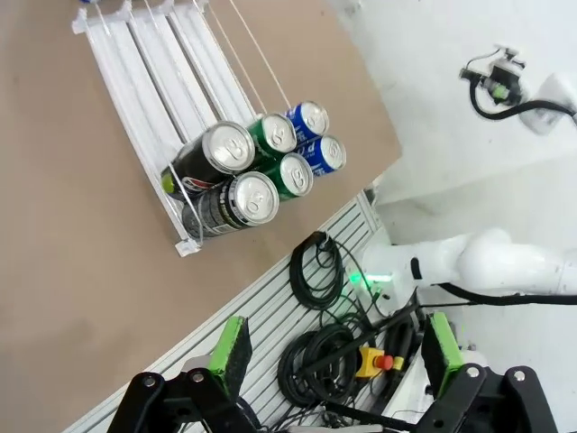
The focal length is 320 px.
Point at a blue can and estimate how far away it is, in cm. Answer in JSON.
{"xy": [323, 152], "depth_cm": 41.4}
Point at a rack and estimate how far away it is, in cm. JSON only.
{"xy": [173, 85], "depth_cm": 43.1}
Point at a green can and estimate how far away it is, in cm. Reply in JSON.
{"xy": [273, 134], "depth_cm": 36.0}
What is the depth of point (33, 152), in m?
0.295
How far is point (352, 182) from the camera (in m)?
0.682
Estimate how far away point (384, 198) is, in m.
2.029
